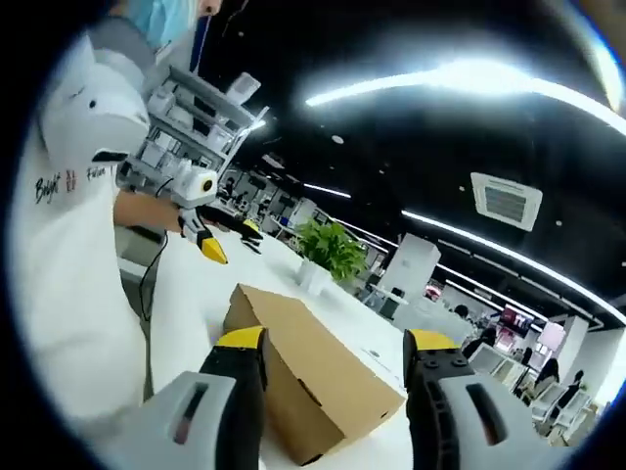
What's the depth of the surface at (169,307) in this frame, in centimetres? 25.9 centimetres
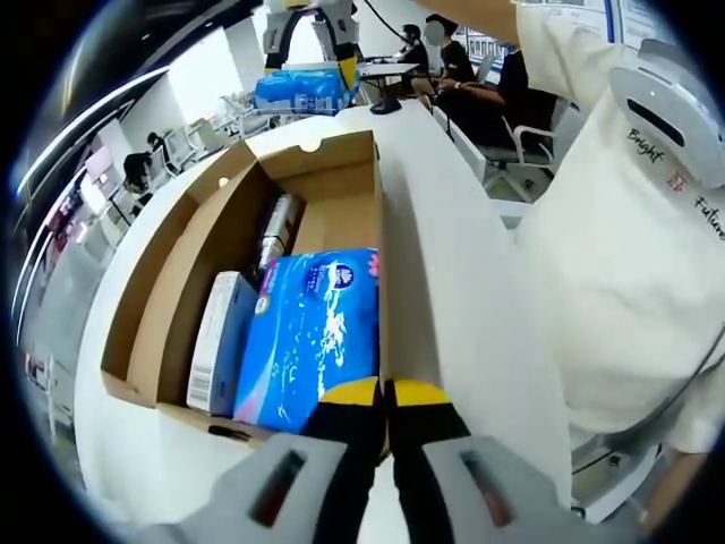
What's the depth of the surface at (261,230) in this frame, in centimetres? 25.2 centimetres
